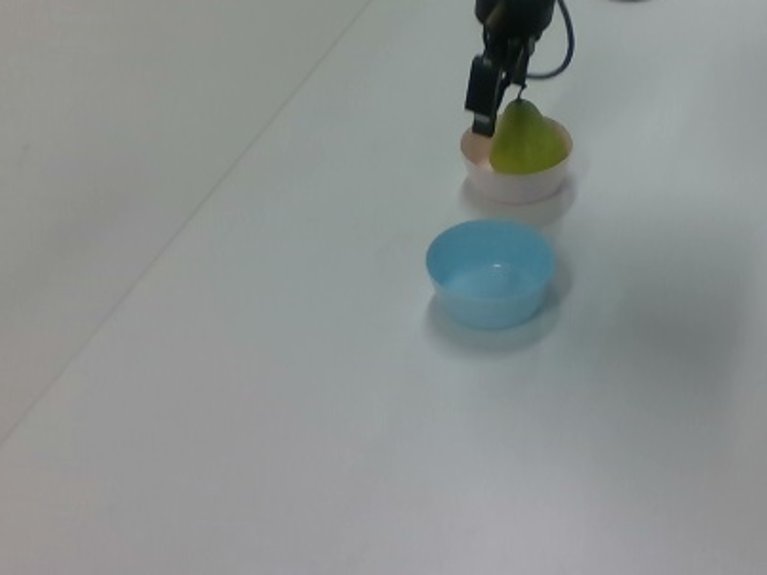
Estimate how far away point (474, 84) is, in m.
1.072
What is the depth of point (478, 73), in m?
1.065
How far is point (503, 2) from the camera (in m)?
1.048
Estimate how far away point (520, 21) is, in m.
1.052
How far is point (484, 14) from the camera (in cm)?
106.4
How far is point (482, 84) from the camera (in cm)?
107.3
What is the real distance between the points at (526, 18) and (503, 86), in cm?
7.7
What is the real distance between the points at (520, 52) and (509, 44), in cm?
2.2
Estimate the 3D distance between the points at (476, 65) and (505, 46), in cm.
3.5
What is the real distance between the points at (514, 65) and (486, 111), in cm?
5.3
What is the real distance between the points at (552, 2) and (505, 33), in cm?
5.1
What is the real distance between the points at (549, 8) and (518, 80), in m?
0.150
